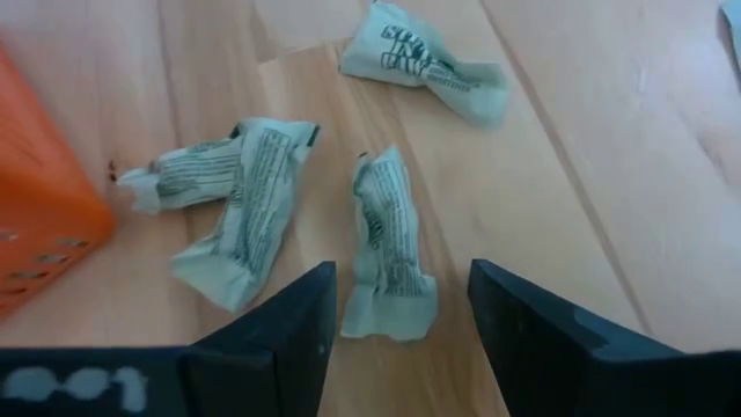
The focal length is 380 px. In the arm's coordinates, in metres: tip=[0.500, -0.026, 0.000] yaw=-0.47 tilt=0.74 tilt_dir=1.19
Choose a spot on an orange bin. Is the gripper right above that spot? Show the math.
Orange bin: pixel (35, 233)
Where the gripper would land: (408, 278)
Error right in the picture ≈ -0.091 m
Error up in the picture ≈ 0.007 m
Picture right, in the arm's axes = (cos(yaw), sin(yaw)) = (cos(-0.47), sin(-0.47)) = (0.892, -0.453)
Picture up, in the arm's axes = (-sin(yaw), cos(yaw)) = (0.453, 0.892)
Move = error right × picture right + error up × picture up = -0.091 × (0.892, -0.453) + 0.007 × (0.453, 0.892) = (-0.078, 0.047) m
Target = tip + move = (0.500, -0.026) + (-0.078, 0.047) = (0.422, 0.021) m
Distance to move = √((-0.078)² + 0.047²) = 0.091 m
Lined up (within 0.02 m)? 0.091 ≥ 0.02, so no
